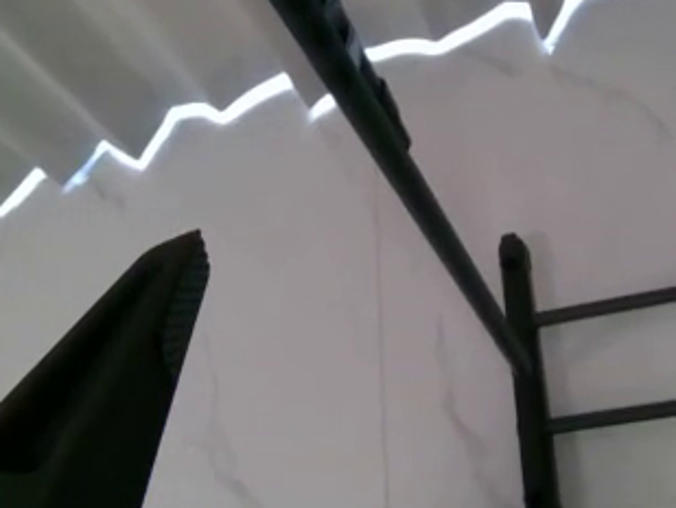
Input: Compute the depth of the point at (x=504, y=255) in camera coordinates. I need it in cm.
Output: 94.0 centimetres.
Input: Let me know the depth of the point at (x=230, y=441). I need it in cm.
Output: 101.0 centimetres.
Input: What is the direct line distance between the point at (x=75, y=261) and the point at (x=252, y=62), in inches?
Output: 18.9 inches.
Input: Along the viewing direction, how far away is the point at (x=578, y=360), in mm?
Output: 853 millimetres.
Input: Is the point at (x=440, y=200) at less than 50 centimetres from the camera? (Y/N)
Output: N.
